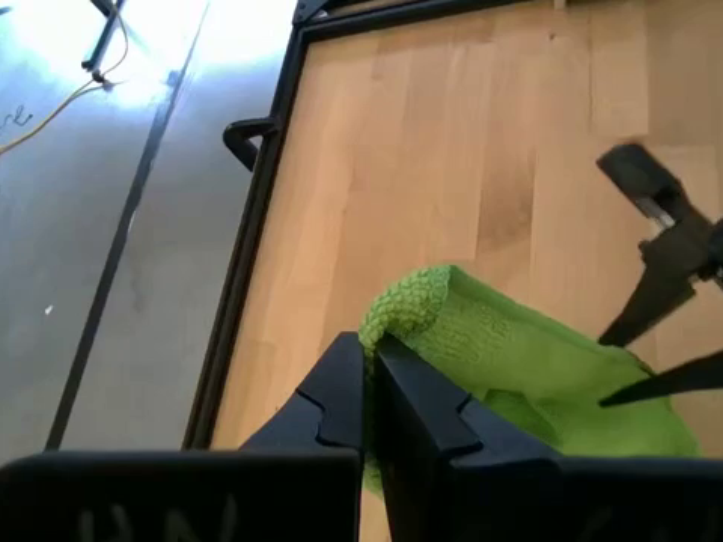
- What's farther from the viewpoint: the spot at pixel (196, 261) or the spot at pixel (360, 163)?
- the spot at pixel (196, 261)
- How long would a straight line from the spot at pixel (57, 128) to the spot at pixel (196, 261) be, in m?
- 1.39 m
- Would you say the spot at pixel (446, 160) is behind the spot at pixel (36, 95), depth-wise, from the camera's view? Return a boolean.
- false
